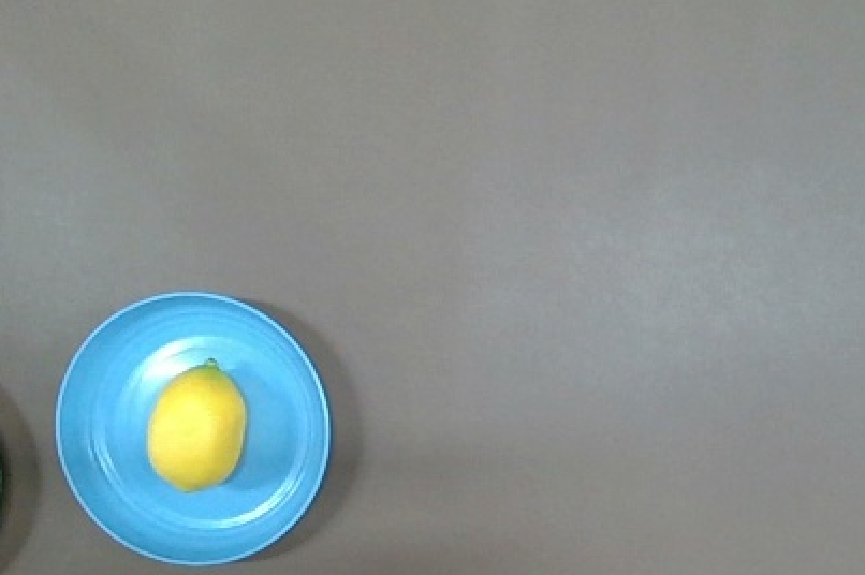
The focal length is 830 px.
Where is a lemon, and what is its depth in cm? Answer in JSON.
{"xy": [196, 430], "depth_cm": 56.2}
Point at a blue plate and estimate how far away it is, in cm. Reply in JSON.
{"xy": [284, 430], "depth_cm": 61.8}
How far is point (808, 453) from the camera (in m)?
0.625
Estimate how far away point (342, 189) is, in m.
0.616
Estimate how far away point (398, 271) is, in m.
0.620
